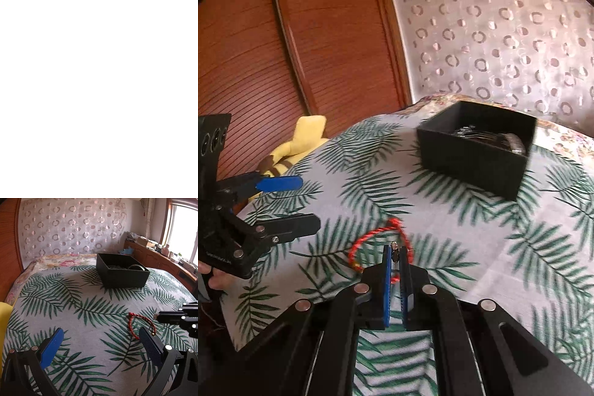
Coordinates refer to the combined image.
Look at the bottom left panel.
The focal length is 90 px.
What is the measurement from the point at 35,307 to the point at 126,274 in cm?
22.6

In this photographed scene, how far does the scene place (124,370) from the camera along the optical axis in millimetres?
102

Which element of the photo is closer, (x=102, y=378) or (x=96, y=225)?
(x=102, y=378)

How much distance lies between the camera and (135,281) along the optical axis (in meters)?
0.240

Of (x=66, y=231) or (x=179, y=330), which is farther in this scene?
(x=66, y=231)

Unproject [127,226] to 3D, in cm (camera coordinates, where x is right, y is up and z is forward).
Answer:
(67.0, 171.5, 169.4)

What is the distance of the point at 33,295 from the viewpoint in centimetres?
19.7

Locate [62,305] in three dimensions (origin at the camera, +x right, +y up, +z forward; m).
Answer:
(-0.076, -0.017, 0.186)

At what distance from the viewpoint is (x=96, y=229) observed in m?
1.630

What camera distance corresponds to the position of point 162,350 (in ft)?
0.192

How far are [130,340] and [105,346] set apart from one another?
44mm

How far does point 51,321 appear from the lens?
0.154m

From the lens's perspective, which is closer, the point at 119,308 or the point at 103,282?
the point at 119,308

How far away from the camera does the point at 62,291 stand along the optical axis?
21.8cm

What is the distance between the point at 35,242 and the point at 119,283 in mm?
2105

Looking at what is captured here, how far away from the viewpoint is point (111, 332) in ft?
0.494

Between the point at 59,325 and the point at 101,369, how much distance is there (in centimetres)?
10.0
